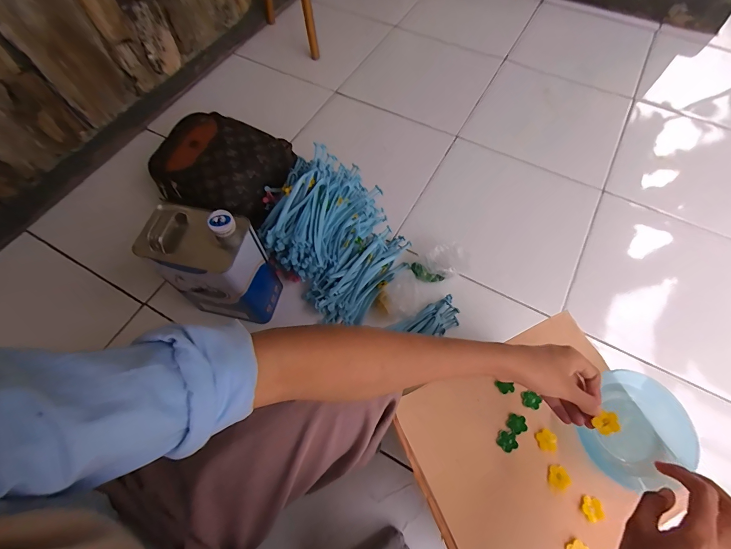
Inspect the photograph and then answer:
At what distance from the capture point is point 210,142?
0.74 meters

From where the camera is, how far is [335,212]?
2.336ft

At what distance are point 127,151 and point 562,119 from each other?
54.46 inches

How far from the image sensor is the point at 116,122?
88.8 centimetres

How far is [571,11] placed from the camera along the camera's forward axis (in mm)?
1160

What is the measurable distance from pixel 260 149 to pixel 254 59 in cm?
50.2

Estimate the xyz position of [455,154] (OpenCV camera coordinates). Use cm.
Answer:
(23.7, -31.6, 93.7)

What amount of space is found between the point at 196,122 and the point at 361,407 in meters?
0.74

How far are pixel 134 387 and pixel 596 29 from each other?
1526mm

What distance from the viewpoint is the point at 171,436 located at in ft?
0.72

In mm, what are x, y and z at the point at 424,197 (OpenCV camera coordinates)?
(147, -192, 885)

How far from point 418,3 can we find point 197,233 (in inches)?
47.48

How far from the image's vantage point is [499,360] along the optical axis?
0.33 m

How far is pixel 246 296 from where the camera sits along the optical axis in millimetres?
624

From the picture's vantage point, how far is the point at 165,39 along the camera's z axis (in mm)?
885

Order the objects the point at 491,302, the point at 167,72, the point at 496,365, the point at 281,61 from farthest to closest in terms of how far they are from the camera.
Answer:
the point at 281,61 → the point at 167,72 → the point at 491,302 → the point at 496,365

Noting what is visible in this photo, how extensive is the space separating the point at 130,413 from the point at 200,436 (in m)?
0.06

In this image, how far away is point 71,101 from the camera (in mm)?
810

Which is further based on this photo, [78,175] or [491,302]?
[78,175]

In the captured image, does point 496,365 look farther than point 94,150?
No

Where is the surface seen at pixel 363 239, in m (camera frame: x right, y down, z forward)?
(-0.005, -0.074, 0.759)

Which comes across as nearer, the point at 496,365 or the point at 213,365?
the point at 213,365

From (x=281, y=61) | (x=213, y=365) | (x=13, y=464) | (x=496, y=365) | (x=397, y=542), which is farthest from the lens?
(x=281, y=61)
